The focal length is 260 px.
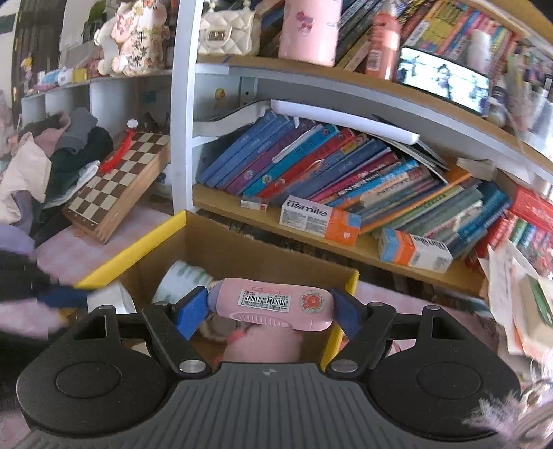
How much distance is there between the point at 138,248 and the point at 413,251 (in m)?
0.427

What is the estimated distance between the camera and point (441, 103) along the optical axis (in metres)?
0.278

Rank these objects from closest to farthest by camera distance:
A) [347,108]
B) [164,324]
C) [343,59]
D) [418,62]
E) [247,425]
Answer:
[247,425], [164,324], [418,62], [343,59], [347,108]

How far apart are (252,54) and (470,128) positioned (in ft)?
1.349

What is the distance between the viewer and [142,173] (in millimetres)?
464

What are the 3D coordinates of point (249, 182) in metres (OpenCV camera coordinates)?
(-0.040, -0.099, 0.526)

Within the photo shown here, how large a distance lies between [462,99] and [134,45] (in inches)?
22.67

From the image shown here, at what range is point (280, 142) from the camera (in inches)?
18.46

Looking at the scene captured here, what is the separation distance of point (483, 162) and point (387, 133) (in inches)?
12.36

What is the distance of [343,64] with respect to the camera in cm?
36.2

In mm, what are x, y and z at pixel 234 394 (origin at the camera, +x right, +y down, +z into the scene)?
(-7, 34, 46)

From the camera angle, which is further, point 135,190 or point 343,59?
point 135,190

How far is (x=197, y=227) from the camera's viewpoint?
337 mm

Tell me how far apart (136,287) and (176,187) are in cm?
26.5

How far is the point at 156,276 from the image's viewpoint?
31.5cm

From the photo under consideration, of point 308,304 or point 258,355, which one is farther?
point 258,355

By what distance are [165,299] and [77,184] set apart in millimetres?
424

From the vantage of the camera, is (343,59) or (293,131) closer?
(343,59)

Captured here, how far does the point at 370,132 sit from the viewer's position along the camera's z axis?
0.313m

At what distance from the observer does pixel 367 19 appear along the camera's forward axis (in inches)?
11.75

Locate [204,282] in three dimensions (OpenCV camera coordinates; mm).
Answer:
(-68, 55, 262)

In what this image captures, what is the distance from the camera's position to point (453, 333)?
65mm

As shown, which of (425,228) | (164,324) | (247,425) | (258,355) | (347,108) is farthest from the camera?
(347,108)
